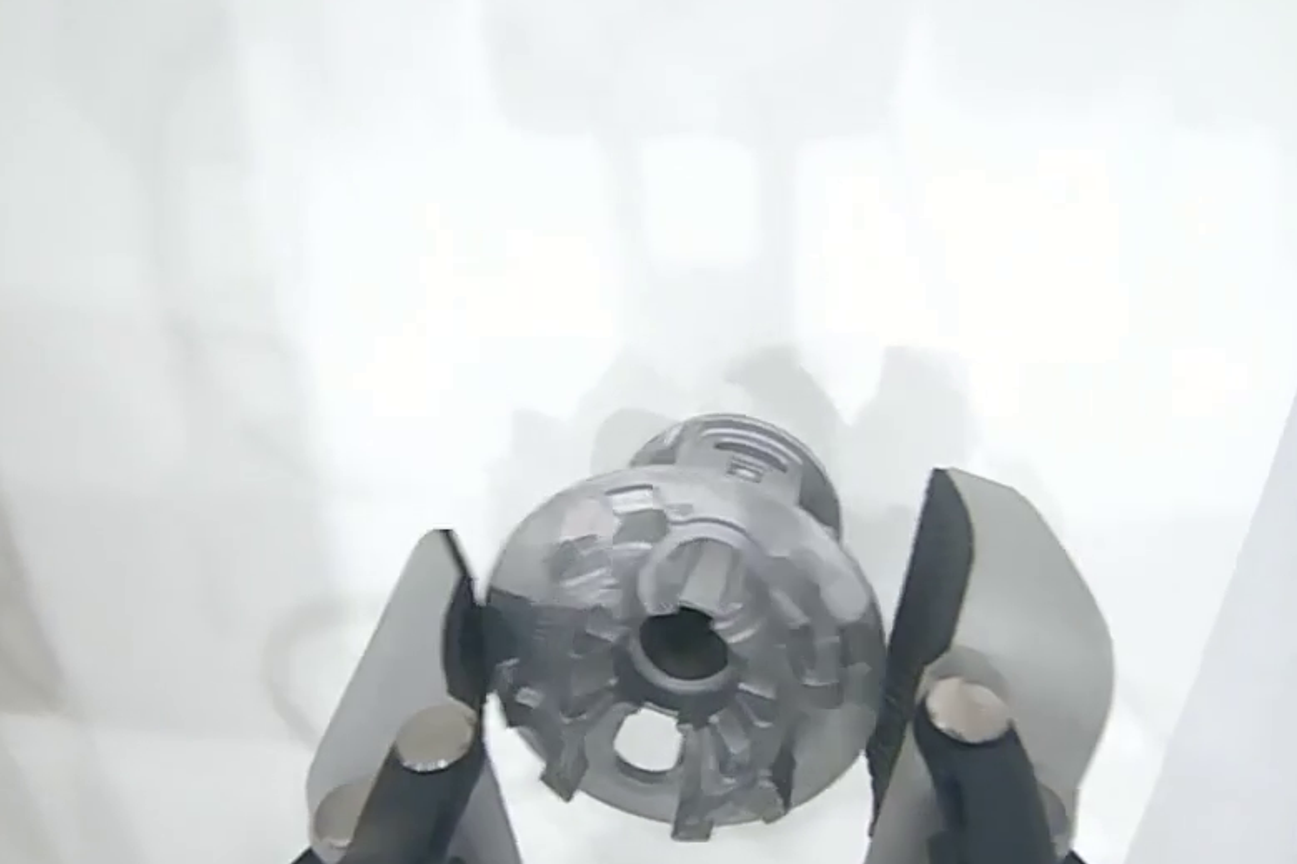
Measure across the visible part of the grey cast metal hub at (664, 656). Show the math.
Real size ~ 5.0 cm
Opposite edges: (525, 737), (846, 553)
Size in pixels = sqrt((846 - 525)**2 + (737 - 553)**2) = 370 px
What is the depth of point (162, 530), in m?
0.187
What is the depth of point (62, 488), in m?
0.188
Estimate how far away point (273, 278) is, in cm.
15.9
